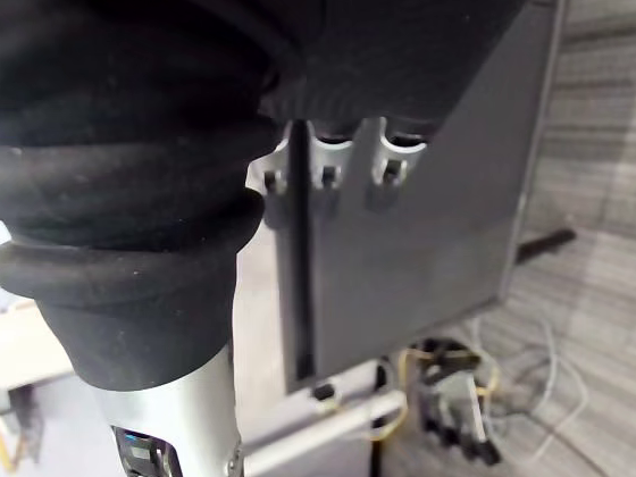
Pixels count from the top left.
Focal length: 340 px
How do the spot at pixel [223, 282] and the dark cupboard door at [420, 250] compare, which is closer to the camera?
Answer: The spot at pixel [223, 282].
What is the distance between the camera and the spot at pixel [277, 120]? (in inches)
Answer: Roughly 3.1 in.
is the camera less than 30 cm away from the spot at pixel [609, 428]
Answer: No.
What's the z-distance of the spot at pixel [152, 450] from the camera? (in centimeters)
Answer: Roughly 7.0 cm.
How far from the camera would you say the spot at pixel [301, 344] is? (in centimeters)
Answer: Roughly 37.6 cm.
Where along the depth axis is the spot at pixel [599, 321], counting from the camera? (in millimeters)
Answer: Roughly 652 mm.
